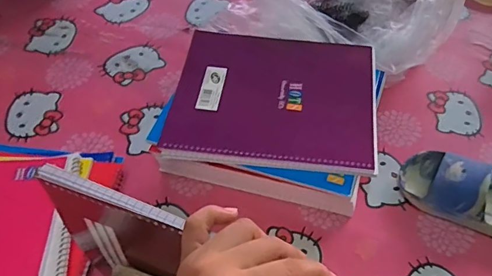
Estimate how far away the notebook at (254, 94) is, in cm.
53.4
